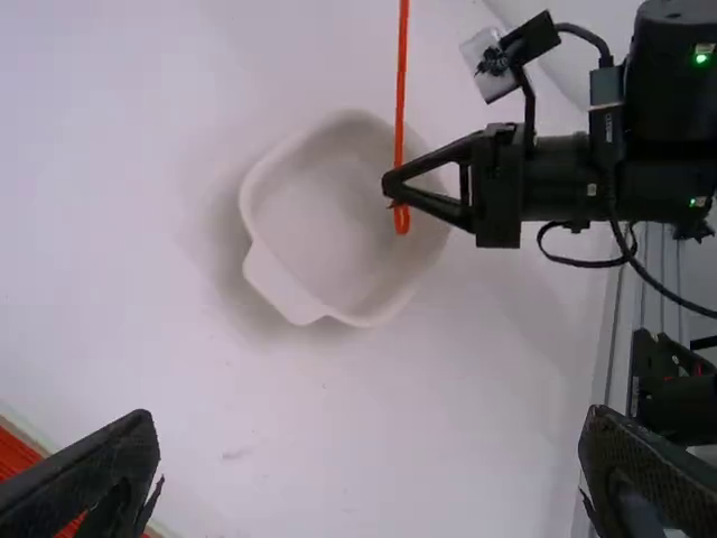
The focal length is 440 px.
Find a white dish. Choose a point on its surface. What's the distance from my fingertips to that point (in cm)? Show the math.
Where the fingertips would meet: at (370, 432), depth ~ 9.5 cm
White dish: at (315, 240), depth ~ 34.9 cm
Forward = object depth - fingertip depth = 34.9 - 9.5 = 25.4 cm
Right of the fingertips ~ -4.3 cm
Down from the fingertips ~ -6.1 cm
Straight-line distance = sqrt(forward**2 + right**2 + down**2) = sqrt(25.4**2 + (-4.3)**2 + (-6.1)**2) = 26.5 cm
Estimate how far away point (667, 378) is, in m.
0.473
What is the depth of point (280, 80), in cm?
40.5
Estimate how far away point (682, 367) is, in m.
0.508
